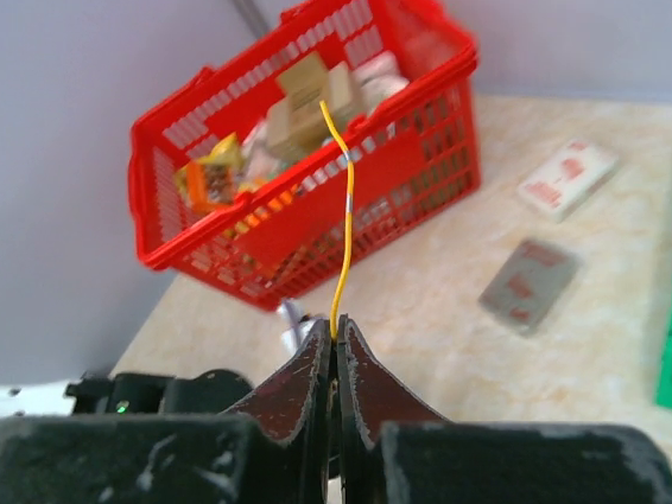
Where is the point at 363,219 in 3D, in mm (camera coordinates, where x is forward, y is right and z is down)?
(626, 38, -43)

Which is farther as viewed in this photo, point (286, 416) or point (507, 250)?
point (507, 250)

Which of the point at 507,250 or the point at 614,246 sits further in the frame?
the point at 507,250

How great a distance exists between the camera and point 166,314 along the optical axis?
0.837m

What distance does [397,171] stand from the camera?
0.573 m

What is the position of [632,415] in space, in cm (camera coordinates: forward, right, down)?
(44.8, 29.6, 16.3)

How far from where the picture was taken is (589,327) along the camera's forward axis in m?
0.509

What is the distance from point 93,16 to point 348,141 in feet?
1.647

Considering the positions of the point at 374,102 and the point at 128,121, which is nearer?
the point at 374,102

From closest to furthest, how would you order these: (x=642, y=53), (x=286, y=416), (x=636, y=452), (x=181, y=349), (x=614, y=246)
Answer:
(x=636, y=452), (x=286, y=416), (x=614, y=246), (x=642, y=53), (x=181, y=349)

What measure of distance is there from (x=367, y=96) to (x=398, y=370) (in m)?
0.406

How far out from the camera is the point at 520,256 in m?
0.561

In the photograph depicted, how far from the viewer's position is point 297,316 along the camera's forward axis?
1.456 ft

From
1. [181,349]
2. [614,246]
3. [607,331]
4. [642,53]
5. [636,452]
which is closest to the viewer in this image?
[636,452]

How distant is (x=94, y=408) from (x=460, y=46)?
19.65 inches

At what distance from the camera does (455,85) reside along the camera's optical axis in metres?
0.501

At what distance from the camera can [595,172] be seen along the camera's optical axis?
57.6 cm

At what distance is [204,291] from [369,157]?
431 mm

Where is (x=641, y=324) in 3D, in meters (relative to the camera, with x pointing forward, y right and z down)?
(0.487, 0.330, 0.078)

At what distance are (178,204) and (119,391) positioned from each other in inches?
13.50

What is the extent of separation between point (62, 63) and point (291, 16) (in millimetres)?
347

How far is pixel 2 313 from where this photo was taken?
0.718m

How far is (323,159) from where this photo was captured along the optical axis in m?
0.501
